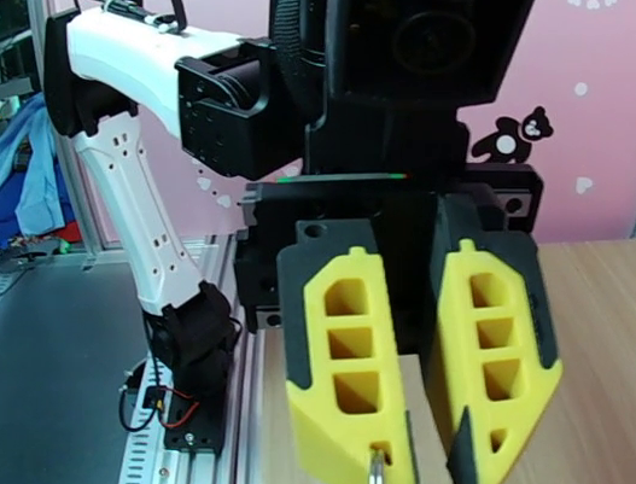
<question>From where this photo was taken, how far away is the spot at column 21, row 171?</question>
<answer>89.7 cm</answer>
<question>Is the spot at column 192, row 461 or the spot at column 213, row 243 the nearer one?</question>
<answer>The spot at column 192, row 461</answer>
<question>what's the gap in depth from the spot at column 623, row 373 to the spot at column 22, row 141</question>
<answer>34.7 cm</answer>
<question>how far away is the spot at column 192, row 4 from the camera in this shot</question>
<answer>65.5 cm</answer>
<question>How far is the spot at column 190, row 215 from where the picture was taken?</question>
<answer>85.2 cm</answer>
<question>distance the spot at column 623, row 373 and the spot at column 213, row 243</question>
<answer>67.1 cm</answer>
